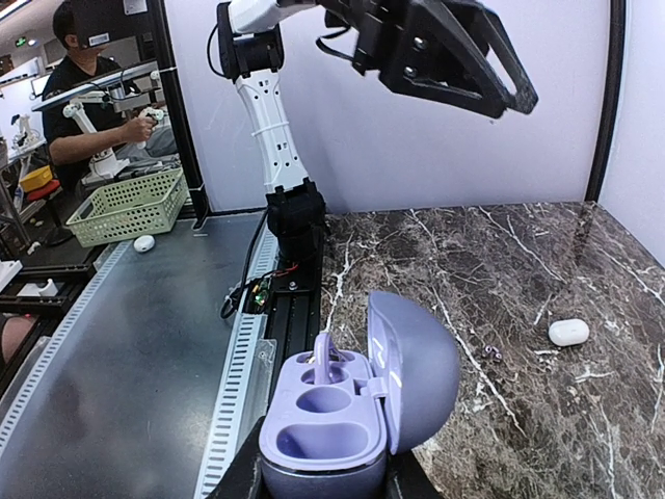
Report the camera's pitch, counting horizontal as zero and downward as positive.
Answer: Approx. 35 degrees.
